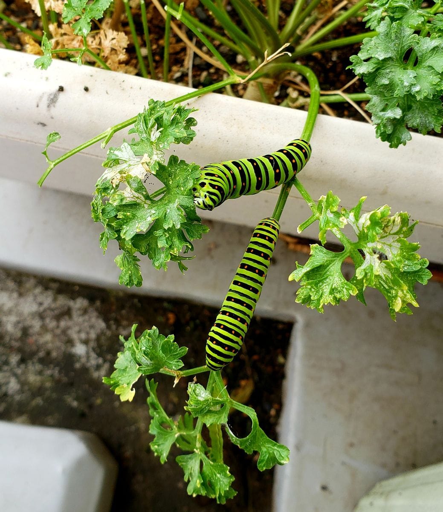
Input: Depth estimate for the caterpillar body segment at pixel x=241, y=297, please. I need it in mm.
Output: approx. 194 mm
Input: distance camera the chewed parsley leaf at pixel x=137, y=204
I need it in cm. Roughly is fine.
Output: approx. 19 cm
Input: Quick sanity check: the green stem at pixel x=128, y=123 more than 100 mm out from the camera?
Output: yes
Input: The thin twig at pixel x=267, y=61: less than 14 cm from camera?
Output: no
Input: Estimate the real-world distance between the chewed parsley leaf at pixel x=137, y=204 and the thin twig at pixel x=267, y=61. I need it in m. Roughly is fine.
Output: approx. 0.06 m
